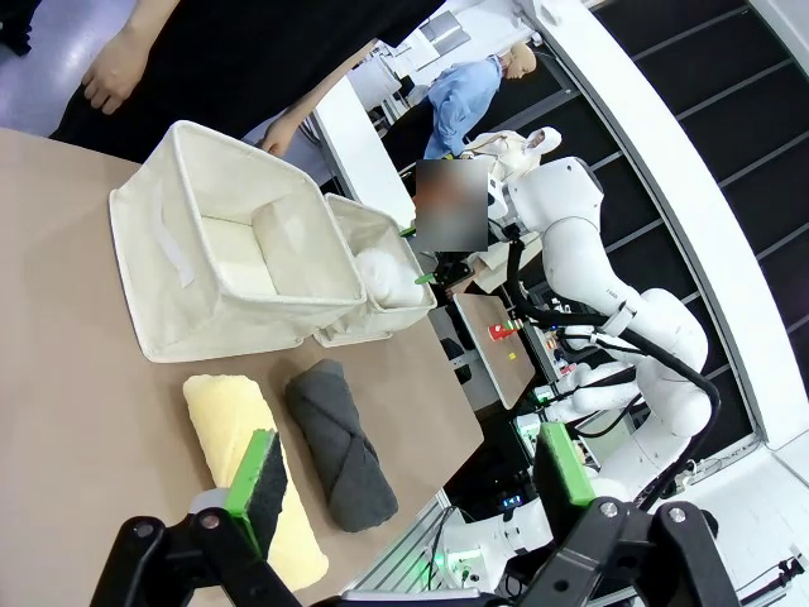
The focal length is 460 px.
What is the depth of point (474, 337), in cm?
205.1
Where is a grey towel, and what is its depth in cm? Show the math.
Location: (343, 444)
Opposite edges: (306, 369), (371, 527)
Size in the image = √((371 − 306)² + (527 − 369)²) = 171 px
Physical size ≈ 20.6 cm
Distance from the camera = focal length × physical size / size in the image = 460 × 20.6 / 171 = 55.4 cm
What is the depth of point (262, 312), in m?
0.447
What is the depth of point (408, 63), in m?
3.708
